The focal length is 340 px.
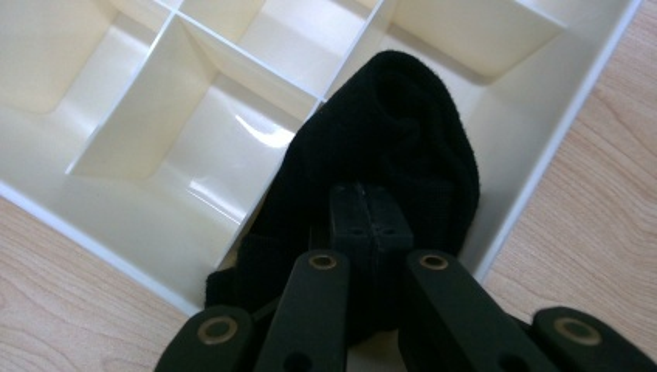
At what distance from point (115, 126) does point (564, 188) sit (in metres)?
0.190

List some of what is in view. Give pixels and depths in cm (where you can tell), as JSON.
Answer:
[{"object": "black cloth", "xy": [388, 146]}, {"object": "white tray", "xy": [535, 146], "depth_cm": 8.5}]

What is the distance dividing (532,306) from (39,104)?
24.0cm

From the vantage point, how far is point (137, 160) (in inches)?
5.37

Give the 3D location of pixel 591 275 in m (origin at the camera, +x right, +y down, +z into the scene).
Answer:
(0.122, 0.041, 0.154)

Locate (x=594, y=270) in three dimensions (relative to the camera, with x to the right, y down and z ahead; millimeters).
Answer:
(123, 39, 155)

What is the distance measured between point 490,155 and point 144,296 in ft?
0.518

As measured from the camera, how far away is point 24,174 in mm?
90

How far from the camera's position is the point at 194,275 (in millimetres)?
86

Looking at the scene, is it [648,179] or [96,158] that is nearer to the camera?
[96,158]

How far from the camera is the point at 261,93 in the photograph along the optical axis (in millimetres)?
152

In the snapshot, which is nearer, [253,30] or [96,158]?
[96,158]

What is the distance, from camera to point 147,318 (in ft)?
0.504

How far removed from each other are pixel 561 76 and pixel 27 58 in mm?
192

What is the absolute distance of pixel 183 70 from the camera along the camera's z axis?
132mm

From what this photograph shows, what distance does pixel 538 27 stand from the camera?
0.115 metres

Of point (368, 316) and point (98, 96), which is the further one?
point (98, 96)

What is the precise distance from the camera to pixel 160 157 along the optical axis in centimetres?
15.2
